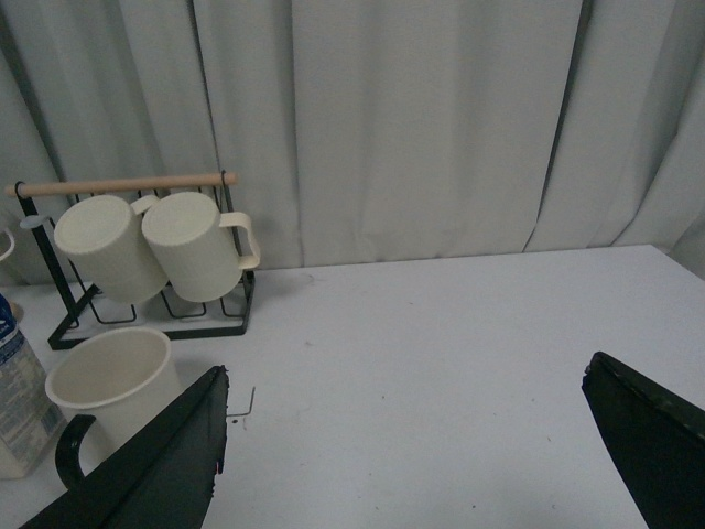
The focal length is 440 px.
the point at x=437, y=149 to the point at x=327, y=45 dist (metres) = 0.181
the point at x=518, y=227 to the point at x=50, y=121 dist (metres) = 0.607
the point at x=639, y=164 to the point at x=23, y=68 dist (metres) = 0.757
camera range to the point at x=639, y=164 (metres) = 0.595
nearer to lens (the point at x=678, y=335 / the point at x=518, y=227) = point at x=678, y=335
